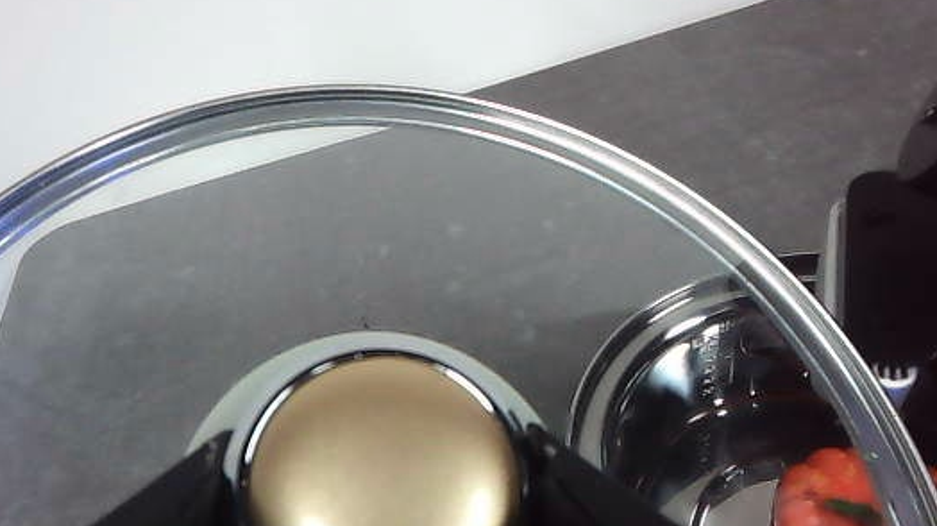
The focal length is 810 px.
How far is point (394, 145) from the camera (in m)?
0.84
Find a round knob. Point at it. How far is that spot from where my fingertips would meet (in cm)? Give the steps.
Where the fingertips would meet: pixel (379, 453), depth: about 13.3 cm
Round knob: pixel (385, 483), depth: about 10.5 cm
Ahead = object depth - fingertip depth = 10.5 - 13.3 = -2.8 cm
Right of the fingertips: about 0.1 cm
Down from the fingertips: about -0.2 cm
Distance = sqrt(ahead^2 + right^2 + down^2) = sqrt((-2.8)^2 + 0.1^2 + (-0.2)^2) = 2.8 cm
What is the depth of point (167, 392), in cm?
66.5
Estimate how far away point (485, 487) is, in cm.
10.5
